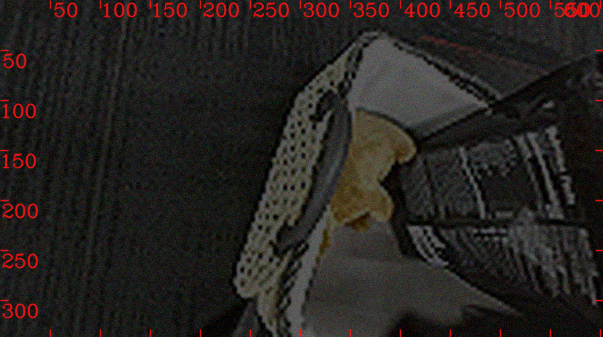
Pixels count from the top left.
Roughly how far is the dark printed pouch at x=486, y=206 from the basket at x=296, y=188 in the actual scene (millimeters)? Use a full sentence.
The distance separating the dark printed pouch at x=486, y=206 and the basket at x=296, y=188 is roughly 191 mm.
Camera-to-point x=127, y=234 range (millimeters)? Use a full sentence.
From where the picture was taken, point x=127, y=234 is about 372 mm away.
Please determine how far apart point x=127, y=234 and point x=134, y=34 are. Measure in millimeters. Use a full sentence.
The segment joining point x=127, y=234 and point x=134, y=34 has a length of 242 mm.
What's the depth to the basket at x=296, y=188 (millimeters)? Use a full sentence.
The basket at x=296, y=188 has a depth from the camera of 311 mm.
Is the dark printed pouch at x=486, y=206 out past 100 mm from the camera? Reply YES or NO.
YES.
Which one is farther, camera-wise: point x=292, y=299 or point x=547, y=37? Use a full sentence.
In terms of distance to the camera, between point x=292, y=299 and point x=547, y=37 the larger belongs to point x=547, y=37.
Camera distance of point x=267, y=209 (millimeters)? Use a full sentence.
Point x=267, y=209 sits 373 mm from the camera.
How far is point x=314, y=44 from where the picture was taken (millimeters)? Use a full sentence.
By my estimate, point x=314, y=44 is 464 mm from the camera.
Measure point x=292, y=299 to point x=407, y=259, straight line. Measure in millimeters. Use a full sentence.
Going straight from point x=292, y=299 to point x=407, y=259 covers 277 mm.
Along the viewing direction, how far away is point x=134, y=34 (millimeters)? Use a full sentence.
The distance from the camera to point x=134, y=34 is 389 mm.
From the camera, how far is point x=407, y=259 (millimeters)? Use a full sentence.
The camera sees point x=407, y=259 at a depth of 473 mm.
